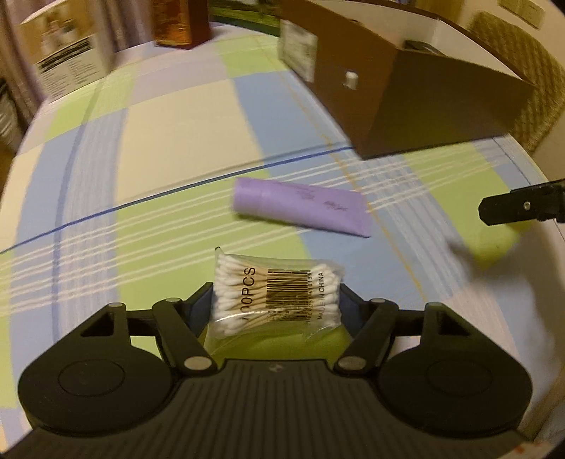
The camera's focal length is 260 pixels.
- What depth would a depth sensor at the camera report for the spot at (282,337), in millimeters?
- 157 millimeters.
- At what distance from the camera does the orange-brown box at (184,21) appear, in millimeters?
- 331 millimeters.
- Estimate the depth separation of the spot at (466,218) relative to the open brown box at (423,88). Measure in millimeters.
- 37 millimeters.
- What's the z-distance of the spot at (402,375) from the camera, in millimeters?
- 52 millimeters.
